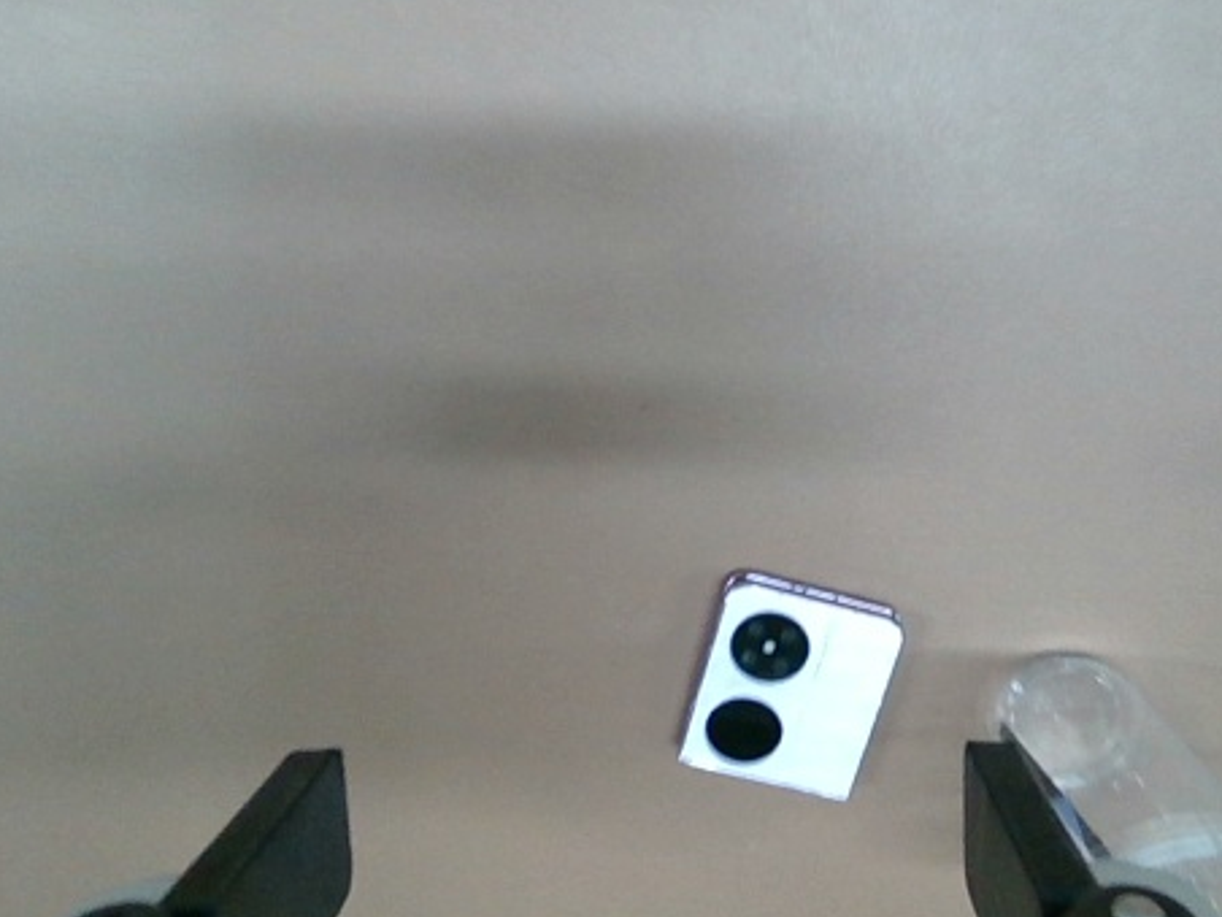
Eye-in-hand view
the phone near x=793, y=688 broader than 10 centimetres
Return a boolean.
false
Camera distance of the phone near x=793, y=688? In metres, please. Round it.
0.43 metres
